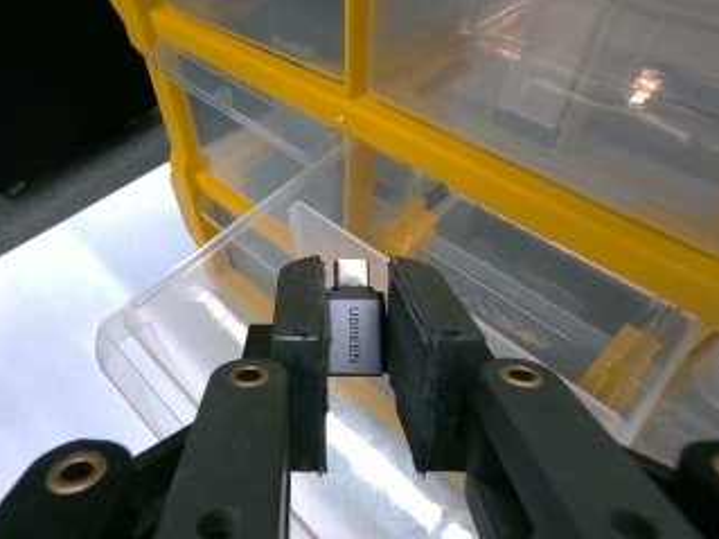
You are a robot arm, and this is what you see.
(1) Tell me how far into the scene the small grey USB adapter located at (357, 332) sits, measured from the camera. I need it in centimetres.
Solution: Maybe 9.1 cm.
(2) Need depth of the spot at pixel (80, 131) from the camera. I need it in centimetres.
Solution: Looks like 134.7 cm.
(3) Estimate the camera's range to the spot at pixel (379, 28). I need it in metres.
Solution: Around 0.147 m.
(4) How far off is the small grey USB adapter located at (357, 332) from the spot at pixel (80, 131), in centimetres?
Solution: It comes to 155.1 cm.
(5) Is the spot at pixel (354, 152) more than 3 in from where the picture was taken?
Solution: yes
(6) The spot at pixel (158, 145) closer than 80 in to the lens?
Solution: yes
